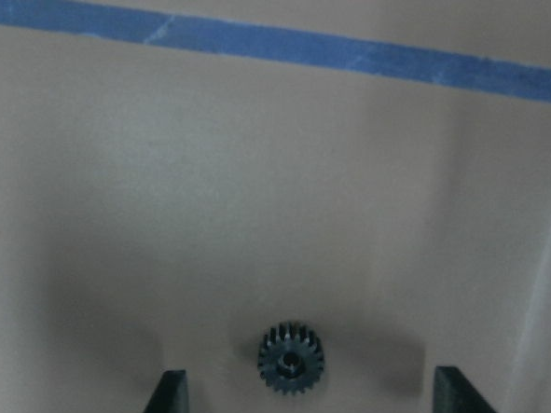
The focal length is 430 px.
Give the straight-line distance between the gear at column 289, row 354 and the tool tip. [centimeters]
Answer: ~2.3 centimeters
